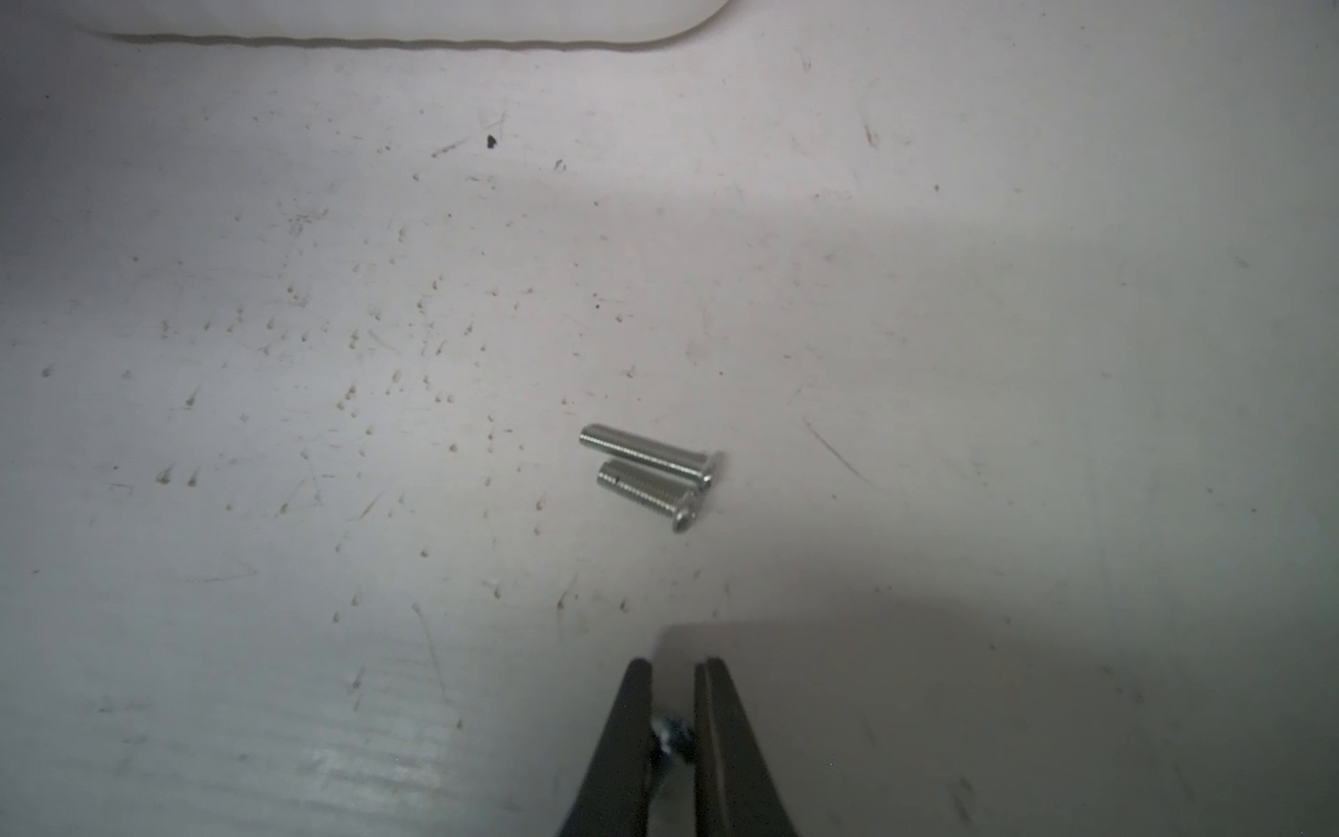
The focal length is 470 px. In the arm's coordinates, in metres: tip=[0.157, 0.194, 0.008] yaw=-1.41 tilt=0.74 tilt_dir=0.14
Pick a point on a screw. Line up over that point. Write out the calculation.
Screw: pixel (644, 486)
Where the gripper would land: (673, 677)
Offset right in the picture ~ -0.007 m
Offset up in the picture ~ 0.038 m
Picture right, in the arm's axes = (cos(yaw), sin(yaw)) = (cos(-1.41), sin(-1.41)) = (0.160, -0.987)
Picture up, in the arm's axes = (-sin(yaw), cos(yaw)) = (0.987, 0.160)
Move = offset right * picture right + offset up * picture up = -0.007 * (0.160, -0.987) + 0.038 * (0.987, 0.160) = (0.036, 0.013) m
Target = tip + move = (0.157, 0.194) + (0.036, 0.013) = (0.193, 0.207) m
Distance to move = sqrt(0.036**2 + 0.013**2) = 0.038 m
Lined up to begin with (within 0.02 m)? 0.038 >= 0.02, so no
